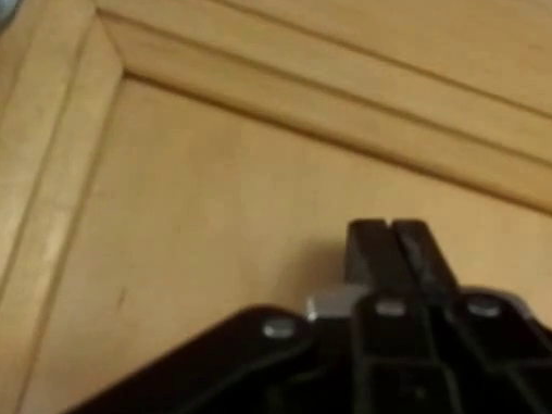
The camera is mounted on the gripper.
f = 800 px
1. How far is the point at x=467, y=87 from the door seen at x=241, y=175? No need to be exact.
~6 cm
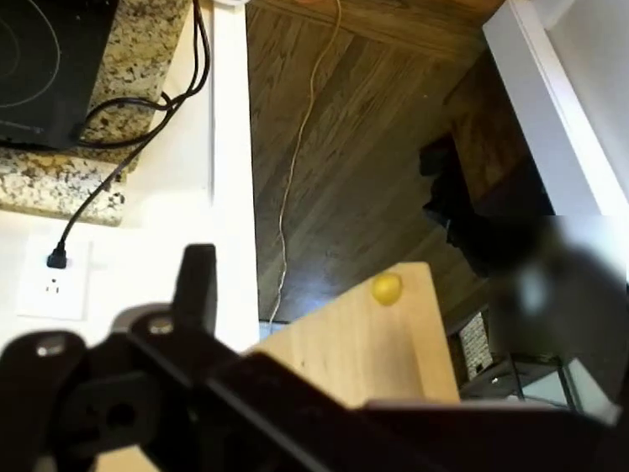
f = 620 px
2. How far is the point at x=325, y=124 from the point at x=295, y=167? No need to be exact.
~26 cm
